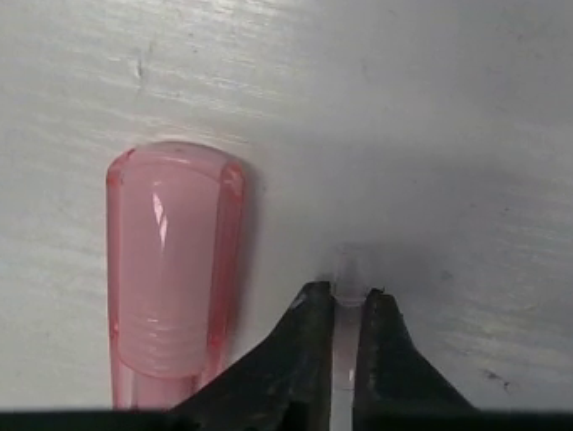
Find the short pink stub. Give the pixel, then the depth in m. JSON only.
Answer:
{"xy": [175, 260], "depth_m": 0.139}

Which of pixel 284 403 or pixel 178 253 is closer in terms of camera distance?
pixel 284 403

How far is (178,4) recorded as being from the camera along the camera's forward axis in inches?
5.31

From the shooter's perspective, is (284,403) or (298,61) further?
(298,61)

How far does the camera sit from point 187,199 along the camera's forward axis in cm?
13.5

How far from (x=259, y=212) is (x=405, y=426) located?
0.114 metres

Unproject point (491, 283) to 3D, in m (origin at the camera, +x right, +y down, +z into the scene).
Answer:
(0.047, 0.015, 0.145)

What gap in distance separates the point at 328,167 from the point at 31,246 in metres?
0.068

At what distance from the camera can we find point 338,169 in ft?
0.463

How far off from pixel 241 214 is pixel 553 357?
0.080 metres

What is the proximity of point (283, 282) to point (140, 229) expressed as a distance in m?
0.033

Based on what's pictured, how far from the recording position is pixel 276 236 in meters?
0.147

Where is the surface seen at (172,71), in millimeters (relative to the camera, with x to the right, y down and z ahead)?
(-23, -29, 139)

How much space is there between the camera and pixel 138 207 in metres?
0.137

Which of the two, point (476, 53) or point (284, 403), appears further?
point (476, 53)

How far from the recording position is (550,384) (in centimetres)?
15.1

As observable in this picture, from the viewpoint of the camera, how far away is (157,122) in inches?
5.61

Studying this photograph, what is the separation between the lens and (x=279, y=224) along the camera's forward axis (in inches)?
5.77
